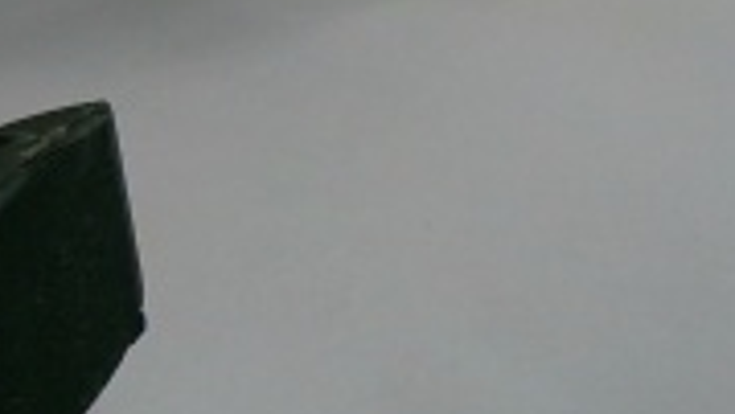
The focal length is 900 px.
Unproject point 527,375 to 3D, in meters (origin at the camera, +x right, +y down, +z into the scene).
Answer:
(0.033, 0.034, 0.181)

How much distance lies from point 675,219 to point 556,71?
3.23 inches

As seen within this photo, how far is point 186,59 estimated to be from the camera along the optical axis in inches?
12.66

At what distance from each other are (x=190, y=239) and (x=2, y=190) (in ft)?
0.53

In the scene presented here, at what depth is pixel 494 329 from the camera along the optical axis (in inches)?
7.60

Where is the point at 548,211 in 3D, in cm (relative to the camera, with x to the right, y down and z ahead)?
(4.6, 0.1, 22.2)

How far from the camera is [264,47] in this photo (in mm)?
318

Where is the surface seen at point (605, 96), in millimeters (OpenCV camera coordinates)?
(72, -33, 260)

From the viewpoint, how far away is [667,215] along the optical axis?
21.2 centimetres

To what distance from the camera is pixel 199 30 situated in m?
0.34

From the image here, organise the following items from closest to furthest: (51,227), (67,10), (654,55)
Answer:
(51,227), (654,55), (67,10)

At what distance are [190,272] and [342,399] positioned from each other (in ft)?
0.20

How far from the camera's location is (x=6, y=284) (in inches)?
3.01

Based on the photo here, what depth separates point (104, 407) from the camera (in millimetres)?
196

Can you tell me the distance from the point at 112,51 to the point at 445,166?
0.15m

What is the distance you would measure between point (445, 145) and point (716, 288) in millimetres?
91

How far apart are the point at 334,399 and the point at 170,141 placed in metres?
0.12

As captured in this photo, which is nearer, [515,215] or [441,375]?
[441,375]

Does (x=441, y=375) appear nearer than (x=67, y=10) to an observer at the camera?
Yes

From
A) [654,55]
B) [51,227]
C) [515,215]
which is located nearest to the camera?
[51,227]

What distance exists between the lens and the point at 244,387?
0.19 m

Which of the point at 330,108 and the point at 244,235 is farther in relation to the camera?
the point at 330,108

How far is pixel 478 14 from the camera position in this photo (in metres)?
0.32
